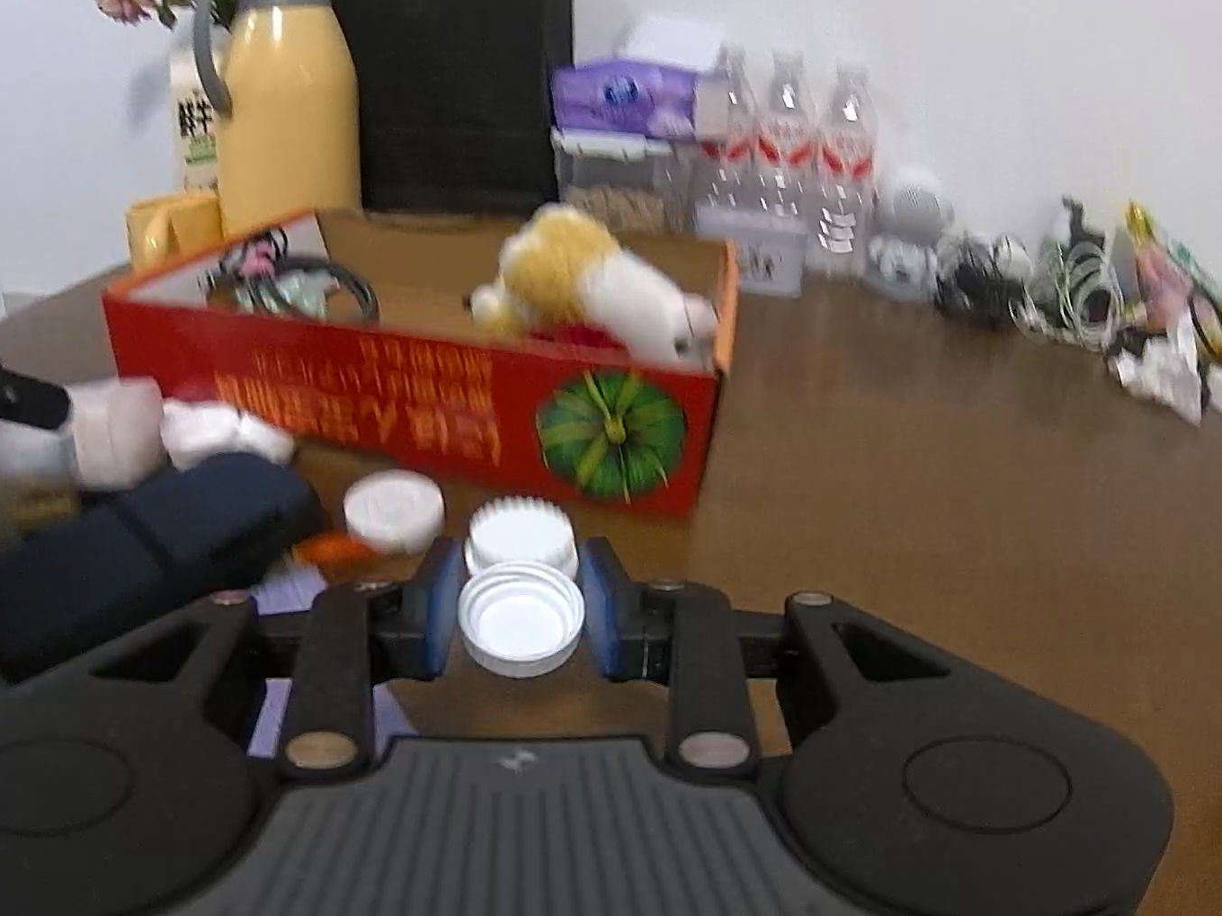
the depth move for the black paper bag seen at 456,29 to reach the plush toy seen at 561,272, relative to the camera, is closer
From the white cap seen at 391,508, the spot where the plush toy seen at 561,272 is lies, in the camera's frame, 7.1 centimetres to the right, 10.5 centimetres up and 6.3 centimetres forward.
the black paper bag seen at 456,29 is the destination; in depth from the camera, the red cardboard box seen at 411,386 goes farther
